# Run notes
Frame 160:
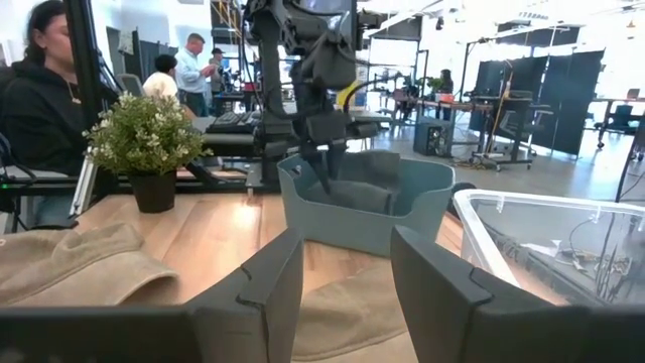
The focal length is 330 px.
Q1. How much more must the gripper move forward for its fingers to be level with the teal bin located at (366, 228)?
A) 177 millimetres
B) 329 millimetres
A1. B) 329 millimetres

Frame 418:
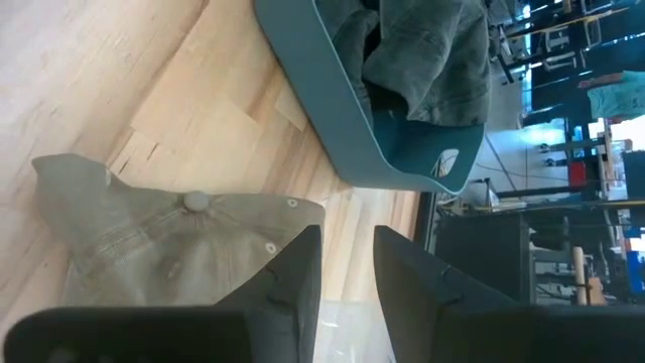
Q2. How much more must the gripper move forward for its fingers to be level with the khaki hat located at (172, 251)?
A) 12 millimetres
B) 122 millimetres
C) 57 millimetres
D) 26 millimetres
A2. C) 57 millimetres

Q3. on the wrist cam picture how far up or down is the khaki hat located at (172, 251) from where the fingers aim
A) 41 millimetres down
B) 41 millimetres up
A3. A) 41 millimetres down

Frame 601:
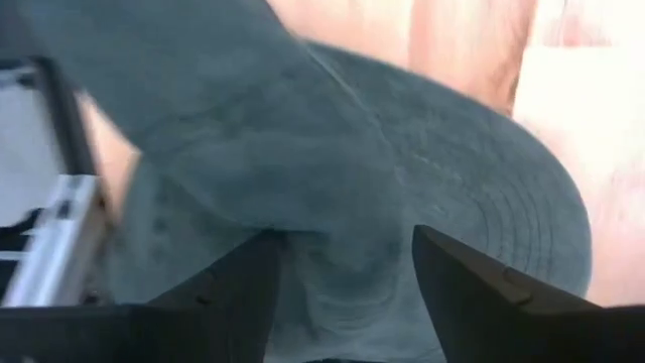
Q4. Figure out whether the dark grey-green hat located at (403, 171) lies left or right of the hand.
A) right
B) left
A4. A) right

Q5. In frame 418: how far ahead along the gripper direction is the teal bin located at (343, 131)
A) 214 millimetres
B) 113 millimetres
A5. A) 214 millimetres

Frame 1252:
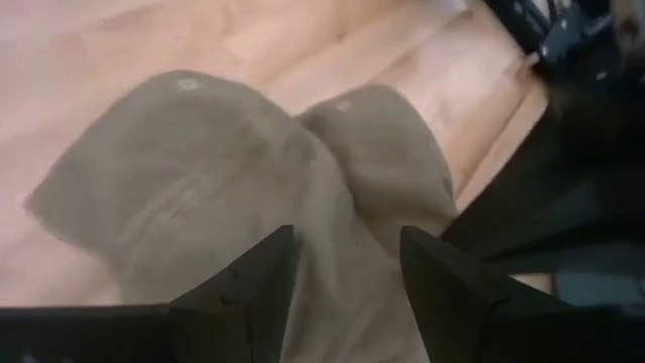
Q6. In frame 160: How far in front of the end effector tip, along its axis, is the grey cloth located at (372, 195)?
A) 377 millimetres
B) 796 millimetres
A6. A) 377 millimetres

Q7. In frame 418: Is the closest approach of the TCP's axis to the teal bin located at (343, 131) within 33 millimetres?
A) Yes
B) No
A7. A) Yes

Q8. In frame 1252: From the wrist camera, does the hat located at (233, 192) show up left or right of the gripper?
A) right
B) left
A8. B) left

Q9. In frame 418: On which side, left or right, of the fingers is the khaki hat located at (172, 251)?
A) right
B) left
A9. B) left

